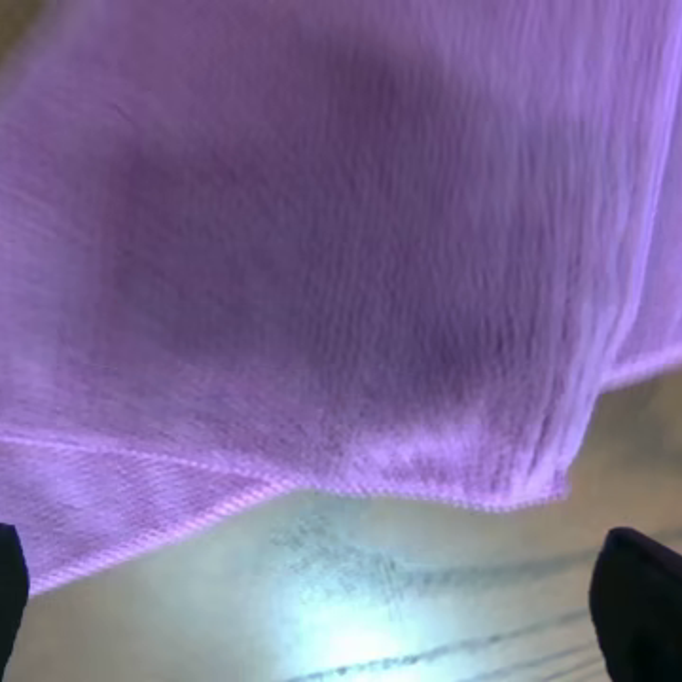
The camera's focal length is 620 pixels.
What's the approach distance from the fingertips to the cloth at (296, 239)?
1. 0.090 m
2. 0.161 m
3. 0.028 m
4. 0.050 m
1.
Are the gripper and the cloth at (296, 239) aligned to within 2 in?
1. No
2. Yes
2.
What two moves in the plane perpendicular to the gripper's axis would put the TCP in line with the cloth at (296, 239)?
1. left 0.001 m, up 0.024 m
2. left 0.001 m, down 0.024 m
1.
